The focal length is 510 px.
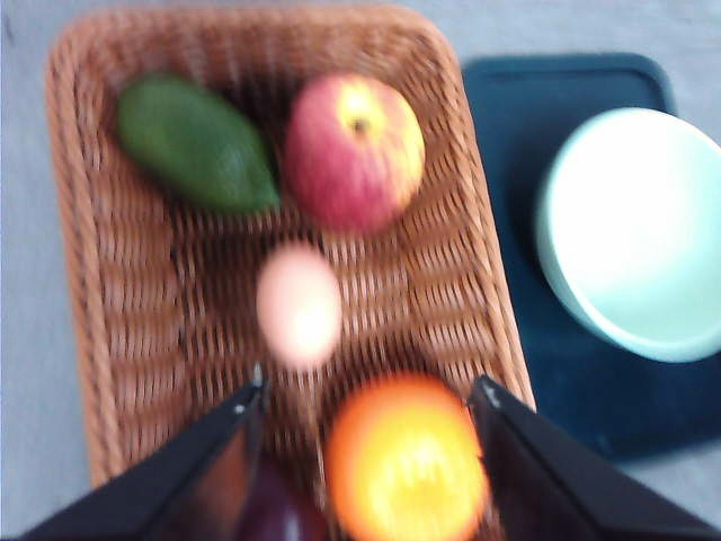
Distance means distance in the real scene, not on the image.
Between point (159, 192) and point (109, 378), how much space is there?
0.347ft

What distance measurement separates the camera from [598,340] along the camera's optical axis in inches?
13.26

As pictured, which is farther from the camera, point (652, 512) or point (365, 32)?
point (365, 32)

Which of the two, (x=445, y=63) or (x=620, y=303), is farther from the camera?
(x=620, y=303)

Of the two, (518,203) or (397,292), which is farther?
(518,203)

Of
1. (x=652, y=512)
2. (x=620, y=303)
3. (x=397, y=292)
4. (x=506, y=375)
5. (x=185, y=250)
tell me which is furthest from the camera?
(x=620, y=303)

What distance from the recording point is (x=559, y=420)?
320mm

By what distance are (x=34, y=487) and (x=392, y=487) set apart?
0.18 meters

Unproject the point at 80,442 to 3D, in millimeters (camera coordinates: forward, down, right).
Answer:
(263, 88, -151)

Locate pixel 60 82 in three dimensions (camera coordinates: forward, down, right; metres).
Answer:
(0.224, -0.082, -0.137)

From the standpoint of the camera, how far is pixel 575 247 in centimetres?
34.1

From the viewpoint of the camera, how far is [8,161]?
274mm

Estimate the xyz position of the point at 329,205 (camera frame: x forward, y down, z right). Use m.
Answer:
(0.244, -0.031, -0.022)

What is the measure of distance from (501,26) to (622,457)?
0.30 meters

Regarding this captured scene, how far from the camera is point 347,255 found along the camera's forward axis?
297 mm

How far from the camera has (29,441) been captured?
10.17 inches

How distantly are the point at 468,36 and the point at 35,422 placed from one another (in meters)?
0.34

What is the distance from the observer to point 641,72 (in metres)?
0.37

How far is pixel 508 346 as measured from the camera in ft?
0.84

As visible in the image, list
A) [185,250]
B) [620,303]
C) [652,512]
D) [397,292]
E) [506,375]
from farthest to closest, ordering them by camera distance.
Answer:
1. [620,303]
2. [397,292]
3. [185,250]
4. [506,375]
5. [652,512]

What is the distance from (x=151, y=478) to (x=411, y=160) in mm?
188

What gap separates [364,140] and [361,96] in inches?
0.98

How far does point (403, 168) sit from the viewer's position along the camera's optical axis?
240mm
